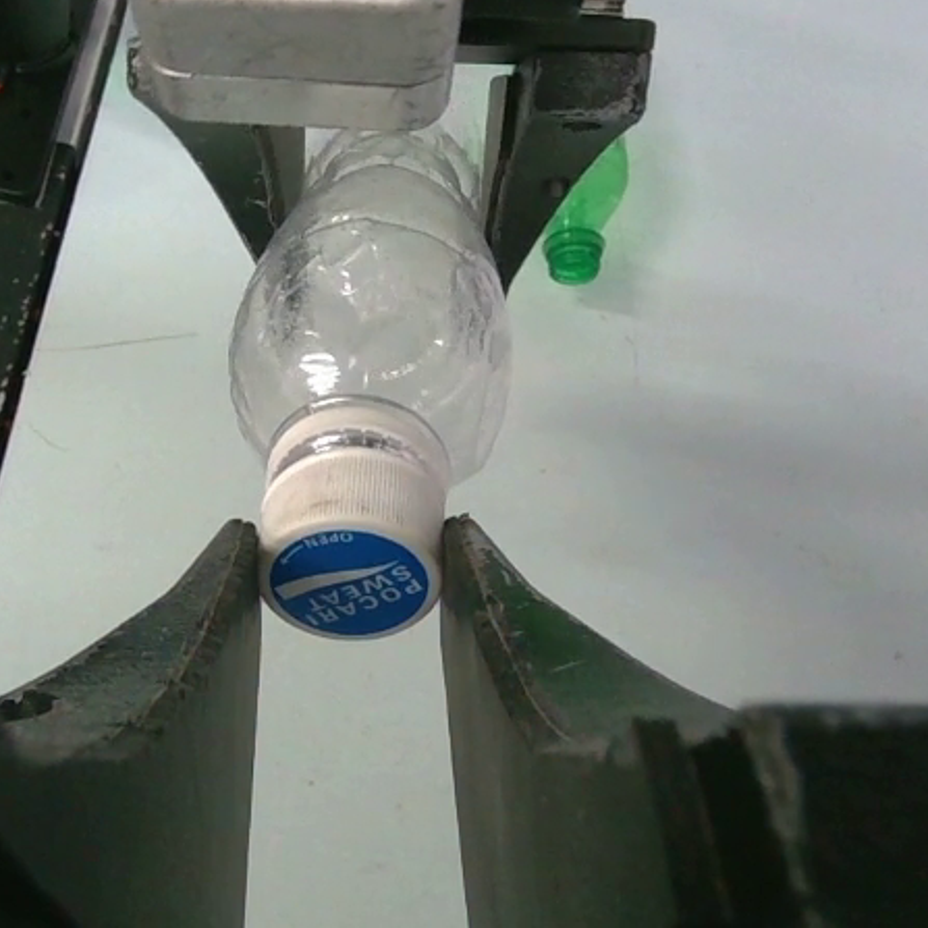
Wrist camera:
Q: With fake shallow focus locked on the nearest part of the scene, which of the green bottle at 584,243 or the labelled bottle at 370,331 would look softer?
A. the labelled bottle
B. the green bottle
A: B
Q: From the camera's spot, on which side of the labelled bottle at 370,331 should I tell someone to look for the green bottle at 584,243, right or left?
A. right
B. left
A: A
Q: Is a leftward move in the image the correct choice for getting from the white cap at 358,493 to the green bottle at 584,243?
A. no
B. yes
A: A
Q: Comparing closeness to the camera, which of these claims is accurate: the labelled bottle at 370,331 is nearer or the green bottle at 584,243 is nearer?
A. the green bottle is nearer
B. the labelled bottle is nearer
A: B
